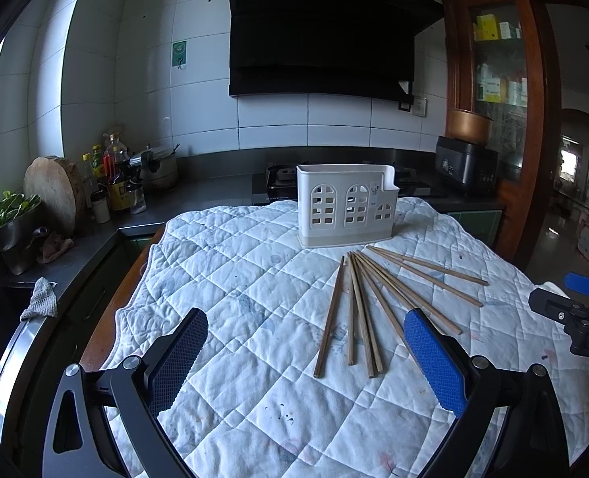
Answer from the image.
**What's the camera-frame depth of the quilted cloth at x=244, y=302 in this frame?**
Around 32.3 centimetres

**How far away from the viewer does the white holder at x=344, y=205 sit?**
Around 42.1 centimetres

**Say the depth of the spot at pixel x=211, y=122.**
Around 100.4 centimetres

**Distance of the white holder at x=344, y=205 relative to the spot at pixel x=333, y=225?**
Around 4.3 centimetres

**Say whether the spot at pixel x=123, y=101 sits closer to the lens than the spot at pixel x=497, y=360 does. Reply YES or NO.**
NO

